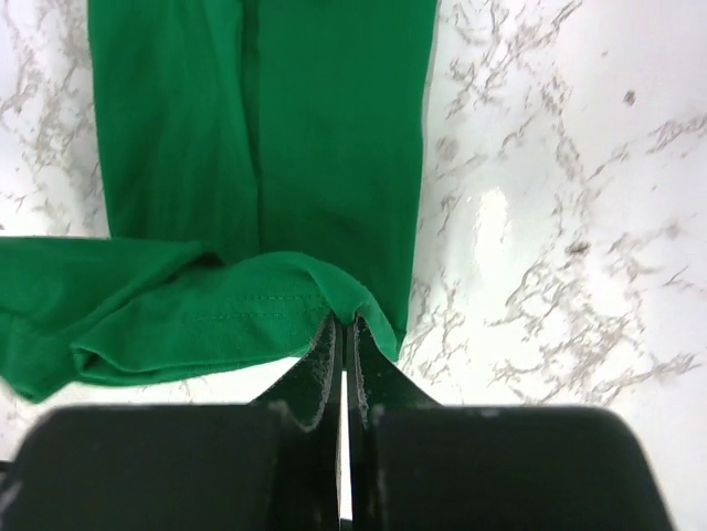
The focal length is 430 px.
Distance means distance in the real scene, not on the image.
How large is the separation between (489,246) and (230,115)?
17.4 cm

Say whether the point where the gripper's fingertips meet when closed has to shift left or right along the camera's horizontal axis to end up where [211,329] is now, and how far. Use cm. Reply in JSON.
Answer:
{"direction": "left", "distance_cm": 5.2}

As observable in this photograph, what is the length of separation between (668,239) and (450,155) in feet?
0.433

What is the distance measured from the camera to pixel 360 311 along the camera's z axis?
14.3 centimetres

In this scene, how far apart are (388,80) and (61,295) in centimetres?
19.2

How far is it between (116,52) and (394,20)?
167mm

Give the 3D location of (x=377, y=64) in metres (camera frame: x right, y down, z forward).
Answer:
(0.014, -0.110, 0.236)

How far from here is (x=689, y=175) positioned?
231mm

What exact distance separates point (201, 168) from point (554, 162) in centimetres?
21.0

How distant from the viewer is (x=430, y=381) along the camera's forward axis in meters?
0.291

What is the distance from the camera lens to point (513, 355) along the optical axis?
0.276 meters

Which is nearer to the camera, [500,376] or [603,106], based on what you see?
[603,106]

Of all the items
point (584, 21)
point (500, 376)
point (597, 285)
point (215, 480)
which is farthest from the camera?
point (500, 376)

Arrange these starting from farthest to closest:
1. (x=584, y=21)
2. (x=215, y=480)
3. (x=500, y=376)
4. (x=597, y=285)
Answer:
(x=500, y=376)
(x=597, y=285)
(x=584, y=21)
(x=215, y=480)

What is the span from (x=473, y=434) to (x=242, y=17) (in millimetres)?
265

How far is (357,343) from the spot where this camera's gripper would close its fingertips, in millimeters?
33

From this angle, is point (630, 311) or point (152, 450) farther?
point (630, 311)

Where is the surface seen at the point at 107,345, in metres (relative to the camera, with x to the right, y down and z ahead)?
(-0.096, 0.031, 0.168)

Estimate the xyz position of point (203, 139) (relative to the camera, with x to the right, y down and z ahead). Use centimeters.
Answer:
(-9.1, -7.8, 26.5)

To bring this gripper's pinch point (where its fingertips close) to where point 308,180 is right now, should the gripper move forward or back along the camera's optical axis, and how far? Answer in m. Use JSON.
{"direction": "forward", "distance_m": 0.110}

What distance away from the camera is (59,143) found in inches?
11.32

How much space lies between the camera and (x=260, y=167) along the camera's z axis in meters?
0.263

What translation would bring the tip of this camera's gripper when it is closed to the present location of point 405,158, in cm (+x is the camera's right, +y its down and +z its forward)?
(3.3, -8.2, 9.8)

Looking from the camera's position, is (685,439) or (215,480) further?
(685,439)

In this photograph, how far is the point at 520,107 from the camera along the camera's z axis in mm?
236

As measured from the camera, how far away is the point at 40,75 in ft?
0.907

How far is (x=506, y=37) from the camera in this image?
228 millimetres
